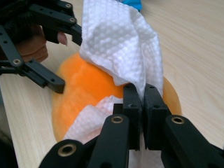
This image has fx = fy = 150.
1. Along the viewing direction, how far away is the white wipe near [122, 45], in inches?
4.0 inches
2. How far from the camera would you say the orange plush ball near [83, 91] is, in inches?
4.4 inches
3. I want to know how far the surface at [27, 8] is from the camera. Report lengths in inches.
6.9 inches
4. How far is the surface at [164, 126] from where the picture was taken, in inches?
2.7 inches
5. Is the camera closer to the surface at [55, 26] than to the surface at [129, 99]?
No
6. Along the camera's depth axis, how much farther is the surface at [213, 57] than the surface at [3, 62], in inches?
4.2 inches
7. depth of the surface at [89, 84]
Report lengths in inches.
4.5 inches
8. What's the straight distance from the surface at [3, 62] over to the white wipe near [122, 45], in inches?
4.6 inches
